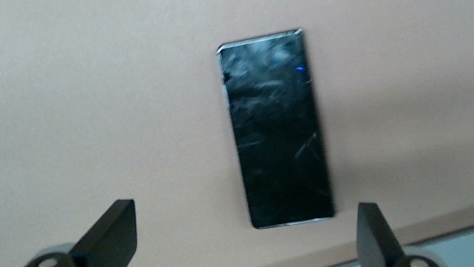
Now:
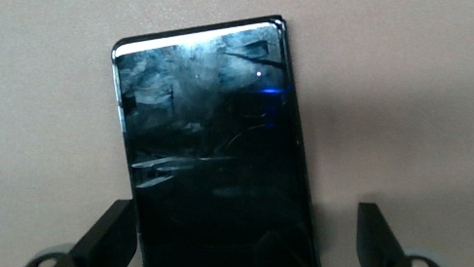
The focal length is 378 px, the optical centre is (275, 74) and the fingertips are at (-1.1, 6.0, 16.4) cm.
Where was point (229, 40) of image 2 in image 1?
[274, 42]
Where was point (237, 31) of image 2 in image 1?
[278, 37]
